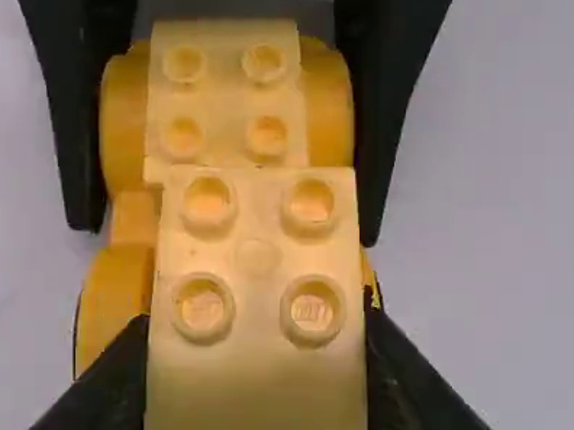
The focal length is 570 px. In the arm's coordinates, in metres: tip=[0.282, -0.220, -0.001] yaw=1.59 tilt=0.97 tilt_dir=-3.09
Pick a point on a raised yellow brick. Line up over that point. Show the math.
Raised yellow brick: pixel (257, 394)
Where the gripper would land: (258, 342)
Gap right in the image ≈ 0.000 m
Gap up in the image ≈ -0.009 m
Image right, in the arm's axes = (cos(yaw), sin(yaw)) = (cos(1.59), sin(1.59)) = (-0.019, 1.000)
Image up, in the arm's axes = (-sin(yaw), cos(yaw)) = (-1.000, -0.019)
Move = gap right × image right + gap up × image up = 0.000 × (-0.019, 1.000) + (-0.009) × (-1.000, -0.019) = (0.009, 0.000) m
Target = tip + move = (0.282, -0.220) + (0.009, 0.000) = (0.291, -0.220) m
Length of the move = √(0.009² + 0.000²) = 0.009 m
Lined up before the move (within 0.02 m)? 0.009 < 0.02, so yes
